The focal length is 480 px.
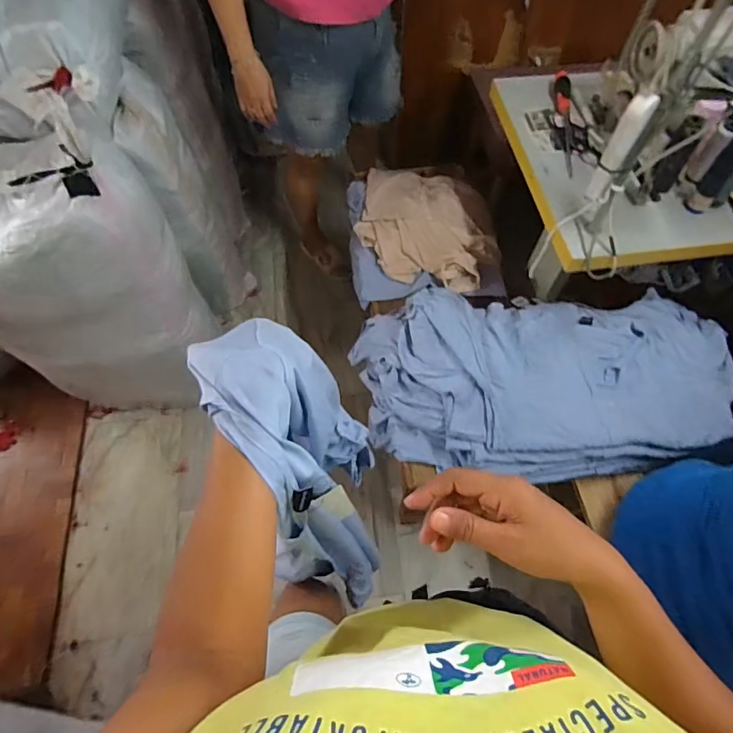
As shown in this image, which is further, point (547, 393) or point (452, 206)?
point (452, 206)

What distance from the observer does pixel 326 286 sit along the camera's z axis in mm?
1778

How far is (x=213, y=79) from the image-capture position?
1753 mm

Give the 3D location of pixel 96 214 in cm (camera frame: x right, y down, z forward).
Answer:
(-49.9, -28.0, 93.0)

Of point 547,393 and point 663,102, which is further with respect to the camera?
point 547,393

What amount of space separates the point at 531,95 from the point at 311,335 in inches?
37.26

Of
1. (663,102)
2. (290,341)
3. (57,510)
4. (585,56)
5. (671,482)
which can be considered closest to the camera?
(290,341)

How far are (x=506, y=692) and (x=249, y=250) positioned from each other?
1842mm

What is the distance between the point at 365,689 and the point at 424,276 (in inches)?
39.93

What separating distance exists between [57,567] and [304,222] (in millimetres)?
1283

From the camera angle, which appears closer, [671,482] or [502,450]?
[671,482]

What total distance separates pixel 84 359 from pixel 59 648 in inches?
29.72

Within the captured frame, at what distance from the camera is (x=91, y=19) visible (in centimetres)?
100.3

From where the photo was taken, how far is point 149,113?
1.162 metres

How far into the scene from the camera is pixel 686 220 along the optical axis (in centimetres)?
90.5

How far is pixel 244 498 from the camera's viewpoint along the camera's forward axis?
1.255ft

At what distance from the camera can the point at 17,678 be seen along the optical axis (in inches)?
48.01

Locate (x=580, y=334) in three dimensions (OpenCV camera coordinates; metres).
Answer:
(0.440, -0.064, 0.968)

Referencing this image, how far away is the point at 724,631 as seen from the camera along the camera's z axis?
24.45 inches

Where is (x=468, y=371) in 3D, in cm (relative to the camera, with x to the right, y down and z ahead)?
(19.8, 1.0, 92.0)

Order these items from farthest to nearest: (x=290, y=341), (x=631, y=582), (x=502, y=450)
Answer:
(x=502, y=450) → (x=290, y=341) → (x=631, y=582)

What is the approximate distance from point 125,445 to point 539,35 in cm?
185.0

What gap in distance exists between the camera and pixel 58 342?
129.5 cm
